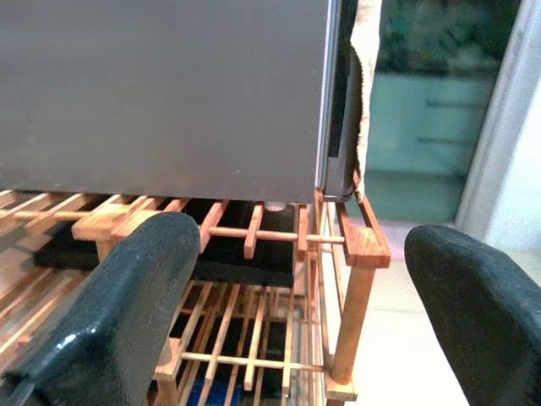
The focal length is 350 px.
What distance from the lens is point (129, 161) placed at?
14.28 inches

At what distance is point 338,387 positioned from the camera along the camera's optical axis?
409 mm

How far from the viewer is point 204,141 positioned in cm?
34.3

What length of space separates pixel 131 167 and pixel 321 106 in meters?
0.208

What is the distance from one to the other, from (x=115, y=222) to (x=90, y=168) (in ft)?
0.289

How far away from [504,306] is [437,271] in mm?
23

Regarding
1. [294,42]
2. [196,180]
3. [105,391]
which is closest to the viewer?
[105,391]

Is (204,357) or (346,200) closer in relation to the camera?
(346,200)

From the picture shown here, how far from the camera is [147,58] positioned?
0.313m

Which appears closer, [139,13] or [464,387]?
[464,387]

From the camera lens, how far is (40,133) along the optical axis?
35.8 cm

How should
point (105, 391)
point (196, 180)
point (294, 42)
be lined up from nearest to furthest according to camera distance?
1. point (105, 391)
2. point (294, 42)
3. point (196, 180)

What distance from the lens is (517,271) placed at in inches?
2.70

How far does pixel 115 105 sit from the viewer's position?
1.101ft

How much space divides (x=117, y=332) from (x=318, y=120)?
0.946ft

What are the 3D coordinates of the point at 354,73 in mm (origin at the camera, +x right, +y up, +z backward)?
(72, 116, -299)

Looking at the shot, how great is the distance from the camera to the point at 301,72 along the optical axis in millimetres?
304

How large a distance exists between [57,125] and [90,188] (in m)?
0.072

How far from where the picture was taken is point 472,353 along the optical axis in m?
0.072

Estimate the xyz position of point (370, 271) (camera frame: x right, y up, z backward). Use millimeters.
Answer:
(92, -62, -323)

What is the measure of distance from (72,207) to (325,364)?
0.350 metres

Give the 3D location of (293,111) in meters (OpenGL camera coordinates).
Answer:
(0.020, 0.088, -0.319)
